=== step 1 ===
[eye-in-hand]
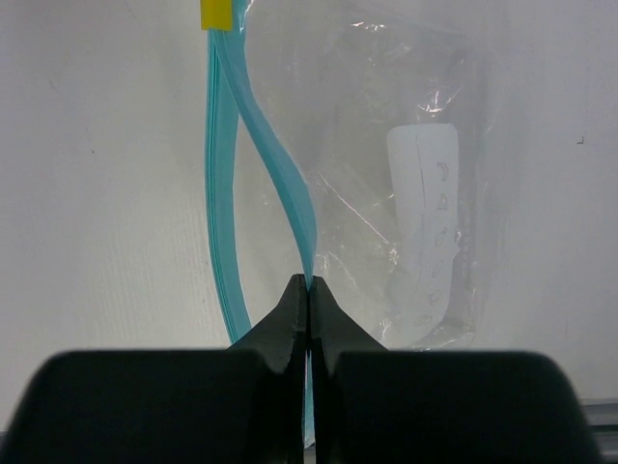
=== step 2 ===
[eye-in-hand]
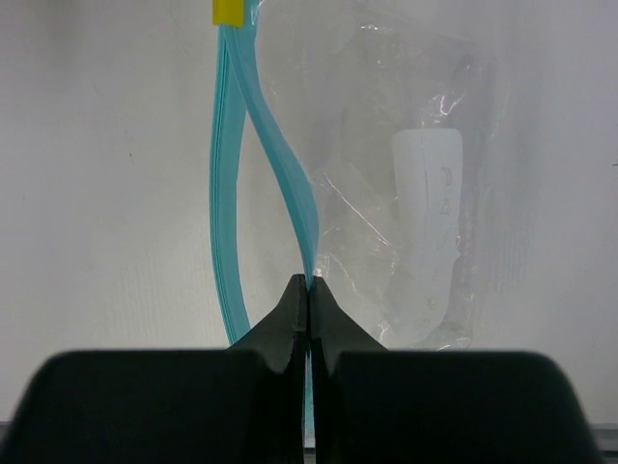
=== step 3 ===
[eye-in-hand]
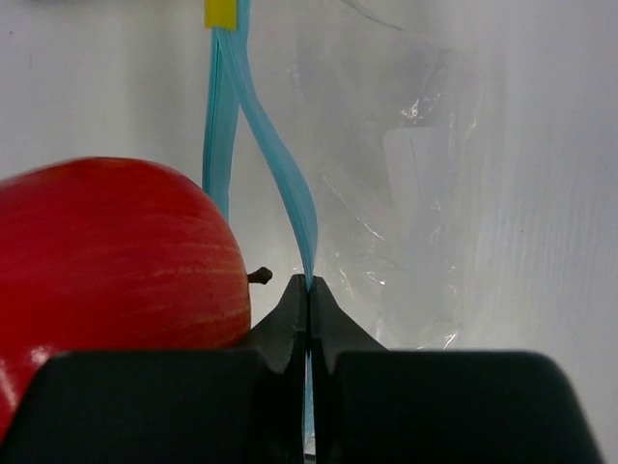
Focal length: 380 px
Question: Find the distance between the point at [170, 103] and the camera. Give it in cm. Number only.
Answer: 30.7

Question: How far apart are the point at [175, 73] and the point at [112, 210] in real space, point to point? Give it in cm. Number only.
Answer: 26.3

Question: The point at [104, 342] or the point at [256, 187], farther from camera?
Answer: point at [256, 187]

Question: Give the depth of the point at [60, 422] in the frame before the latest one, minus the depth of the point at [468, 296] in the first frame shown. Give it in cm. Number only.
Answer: -23.6

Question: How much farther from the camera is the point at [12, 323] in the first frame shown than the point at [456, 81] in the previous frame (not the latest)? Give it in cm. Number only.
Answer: 4.7

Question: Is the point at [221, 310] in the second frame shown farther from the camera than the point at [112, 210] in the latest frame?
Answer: yes

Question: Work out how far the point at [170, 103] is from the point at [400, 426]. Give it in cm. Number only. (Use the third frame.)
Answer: 32.7

